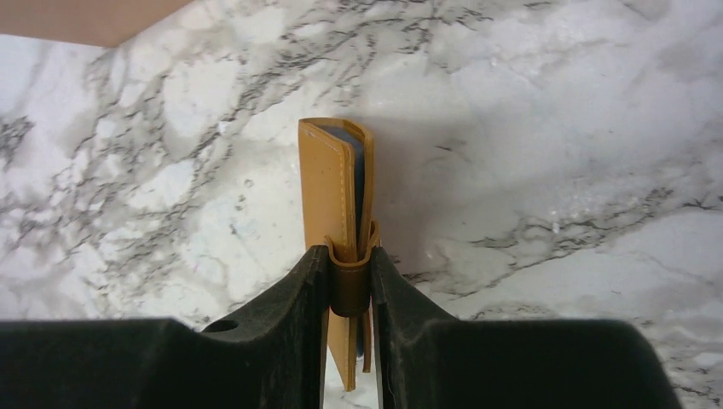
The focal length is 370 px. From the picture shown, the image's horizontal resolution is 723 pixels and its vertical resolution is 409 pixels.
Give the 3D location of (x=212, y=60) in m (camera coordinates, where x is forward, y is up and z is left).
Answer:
(0.212, 0.084, 0.087)

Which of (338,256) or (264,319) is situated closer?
(264,319)

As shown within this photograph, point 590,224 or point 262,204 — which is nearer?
point 590,224

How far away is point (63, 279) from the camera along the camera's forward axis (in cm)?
33.1

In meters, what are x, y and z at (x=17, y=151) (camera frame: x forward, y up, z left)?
(0.306, 0.046, 0.290)

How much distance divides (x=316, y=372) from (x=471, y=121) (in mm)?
126

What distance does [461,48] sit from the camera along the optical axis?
0.163 metres

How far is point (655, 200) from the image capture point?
0.151 meters

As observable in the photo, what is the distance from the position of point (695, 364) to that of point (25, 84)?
1.485 ft

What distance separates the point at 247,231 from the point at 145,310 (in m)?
0.139

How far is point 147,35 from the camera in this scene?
0.739 ft

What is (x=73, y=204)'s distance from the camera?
0.973 feet

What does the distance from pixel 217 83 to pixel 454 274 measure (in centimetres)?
17.2

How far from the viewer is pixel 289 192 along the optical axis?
21.6cm

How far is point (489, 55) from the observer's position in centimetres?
16.0

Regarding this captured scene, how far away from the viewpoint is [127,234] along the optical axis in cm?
28.1

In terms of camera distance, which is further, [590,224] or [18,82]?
[18,82]
